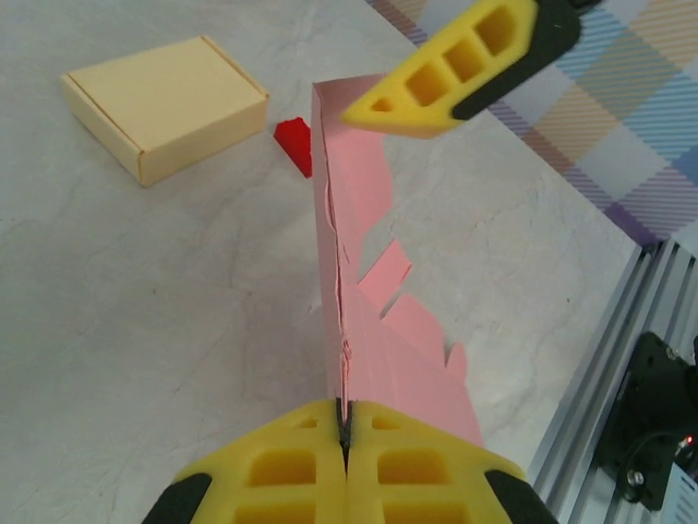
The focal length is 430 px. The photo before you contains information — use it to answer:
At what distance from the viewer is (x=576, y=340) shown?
47.2 cm

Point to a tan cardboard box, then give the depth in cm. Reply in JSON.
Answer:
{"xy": [164, 104], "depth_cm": 38.3}

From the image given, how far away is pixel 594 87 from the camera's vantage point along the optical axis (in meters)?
0.603

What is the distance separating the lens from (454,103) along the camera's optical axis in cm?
12.7

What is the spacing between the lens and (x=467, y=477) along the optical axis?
0.060m

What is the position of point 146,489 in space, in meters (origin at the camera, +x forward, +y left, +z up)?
(0.277, 0.128, -0.148)

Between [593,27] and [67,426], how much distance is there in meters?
0.728

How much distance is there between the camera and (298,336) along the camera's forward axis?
36.4 cm

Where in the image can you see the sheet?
[347, 218]

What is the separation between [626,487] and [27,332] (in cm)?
51.4

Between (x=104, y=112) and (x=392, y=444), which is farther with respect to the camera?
(x=104, y=112)

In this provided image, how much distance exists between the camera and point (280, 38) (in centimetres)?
55.4

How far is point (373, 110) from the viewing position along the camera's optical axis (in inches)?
5.32

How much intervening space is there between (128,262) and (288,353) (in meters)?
0.150

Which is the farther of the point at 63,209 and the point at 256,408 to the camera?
the point at 63,209

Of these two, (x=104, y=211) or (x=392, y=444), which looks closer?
(x=392, y=444)

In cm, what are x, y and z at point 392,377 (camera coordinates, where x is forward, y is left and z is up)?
(35.2, -4.0, -9.3)

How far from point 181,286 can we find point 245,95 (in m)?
0.202

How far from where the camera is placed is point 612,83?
1.927ft
